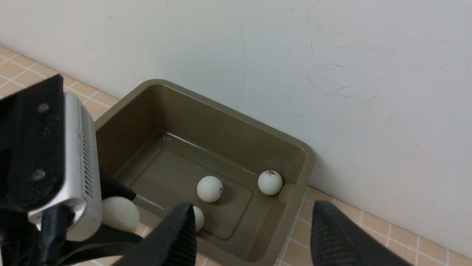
- 9 cm: is the white printed table tennis ball at column 210, row 185 wider than that? Write 1 for yes and 0 for no.
- 0
- How far away from the viewer does the white printed table tennis ball at column 210, row 185 sit? A rough figure will do. Use a full sentence.
- The white printed table tennis ball at column 210, row 185 is at a depth of 50 cm.
